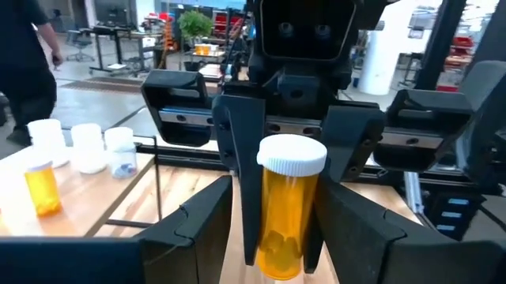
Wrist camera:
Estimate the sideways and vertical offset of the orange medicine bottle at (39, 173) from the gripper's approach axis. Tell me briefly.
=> The gripper should go 22.1 cm left and 5.7 cm down.
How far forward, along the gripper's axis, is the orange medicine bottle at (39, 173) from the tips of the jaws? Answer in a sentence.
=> Along the tool axis, the orange medicine bottle at (39, 173) sits beyond the tool tip by 12.5 cm.
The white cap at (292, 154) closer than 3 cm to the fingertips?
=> Yes
